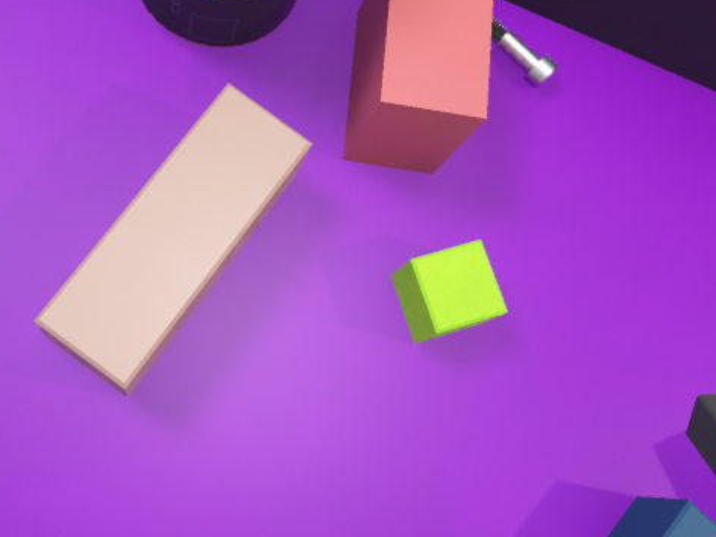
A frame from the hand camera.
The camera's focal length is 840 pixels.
Query: Q: lateral offset of the block @ (173, 240) from the end effector's fingertips. Give it in millimetres. Use a full sentence.
Result: Measured sideways from the fingers, the position of the block @ (173, 240) is 37 millimeters to the left.
Query: Are you pointing at the block @ (448, 292) closely enough that the miss is under 40 millimeters? (yes/no)
Result: no
Query: How far is the spot at pixel (46, 122) from the end effector fingertips, in millimetres? Use a full sentence.
Result: From the end effector fingertips to the spot at pixel (46, 122) it is 221 millimeters.
Query: Is the block @ (417, 76) to your left, gripper-wise? (yes/no)
Result: no
Query: Should the end effector go left or right so it's aligned with the bolt @ (522, 55)? Use a full sentence.
Result: The side of the gripper that the bolt @ (522, 55) is on is the right.
